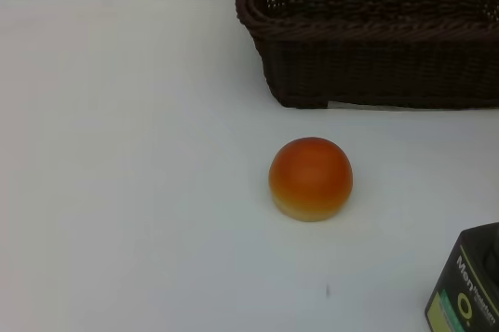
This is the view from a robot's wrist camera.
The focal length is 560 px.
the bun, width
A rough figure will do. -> 6 cm.
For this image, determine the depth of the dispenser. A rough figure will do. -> 31 cm.
